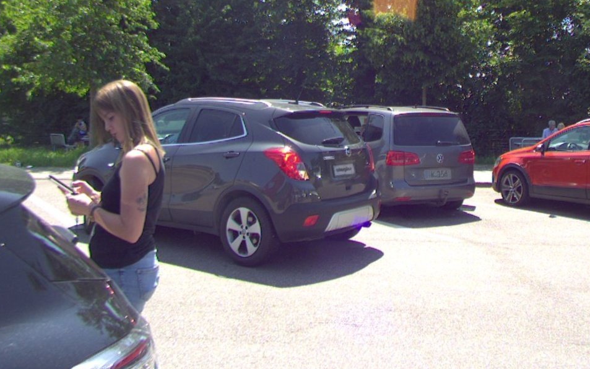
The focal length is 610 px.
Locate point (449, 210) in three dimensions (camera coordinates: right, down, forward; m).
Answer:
(2.41, 0.40, 9.46)

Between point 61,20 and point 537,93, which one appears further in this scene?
point 537,93

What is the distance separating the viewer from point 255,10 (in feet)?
91.7

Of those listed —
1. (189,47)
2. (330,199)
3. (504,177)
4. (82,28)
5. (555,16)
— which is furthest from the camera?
(555,16)

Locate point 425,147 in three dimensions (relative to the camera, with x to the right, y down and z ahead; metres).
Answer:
(1.88, -0.51, 8.72)

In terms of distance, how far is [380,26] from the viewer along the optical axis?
18310 mm

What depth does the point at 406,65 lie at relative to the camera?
18062 mm

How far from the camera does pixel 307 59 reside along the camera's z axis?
97.6 ft

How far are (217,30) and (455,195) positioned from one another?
63.9ft

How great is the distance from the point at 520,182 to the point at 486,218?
1564 millimetres

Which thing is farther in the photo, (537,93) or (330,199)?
(537,93)

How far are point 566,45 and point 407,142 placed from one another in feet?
58.5

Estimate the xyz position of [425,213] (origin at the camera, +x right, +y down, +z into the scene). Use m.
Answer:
(1.98, 0.42, 9.28)

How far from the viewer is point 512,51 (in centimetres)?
2610

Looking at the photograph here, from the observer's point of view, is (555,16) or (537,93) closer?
(537,93)

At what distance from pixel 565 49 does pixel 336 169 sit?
20.7m

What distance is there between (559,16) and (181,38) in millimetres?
17845

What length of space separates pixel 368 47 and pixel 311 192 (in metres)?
13.5

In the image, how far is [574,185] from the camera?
898cm

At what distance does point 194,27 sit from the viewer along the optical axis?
26.5 metres

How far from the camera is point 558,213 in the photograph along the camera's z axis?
910 centimetres

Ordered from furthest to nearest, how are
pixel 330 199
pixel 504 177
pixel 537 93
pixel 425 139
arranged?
1. pixel 537 93
2. pixel 504 177
3. pixel 425 139
4. pixel 330 199

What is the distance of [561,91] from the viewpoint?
78.8ft
